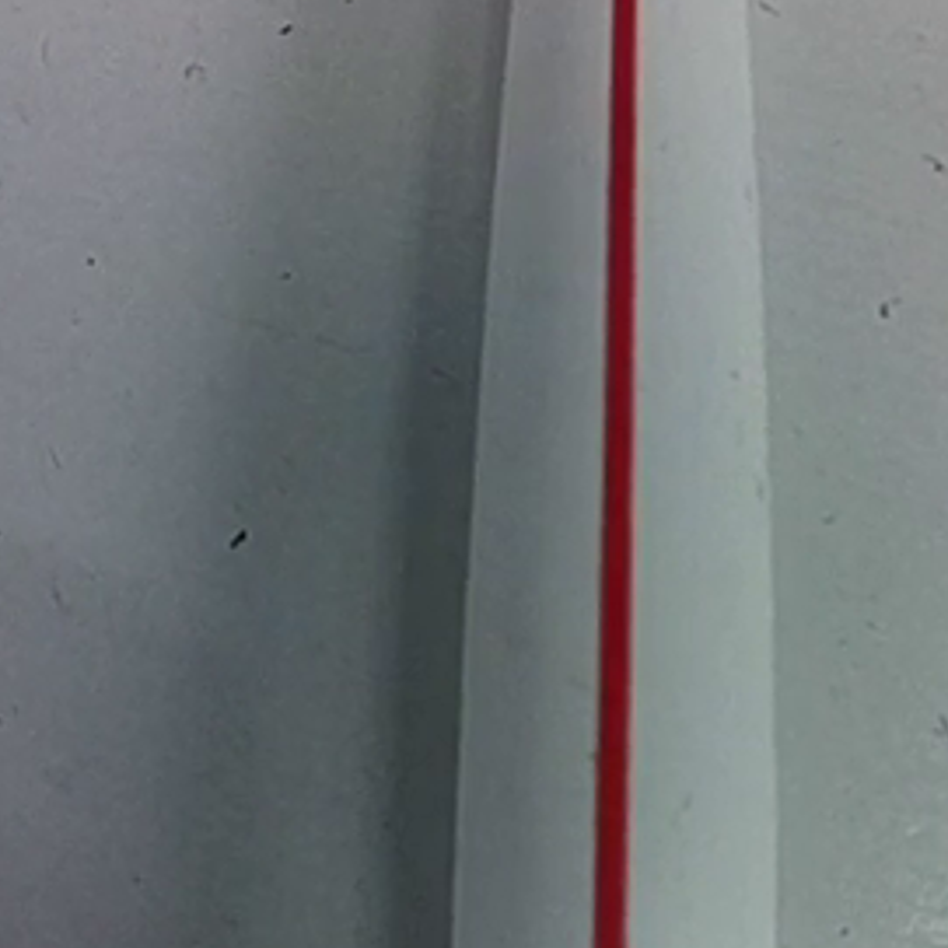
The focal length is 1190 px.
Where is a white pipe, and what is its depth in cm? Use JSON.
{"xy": [617, 809], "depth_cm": 10.1}
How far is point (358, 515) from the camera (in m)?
0.12
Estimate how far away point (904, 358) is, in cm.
12.1
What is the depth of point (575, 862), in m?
0.10
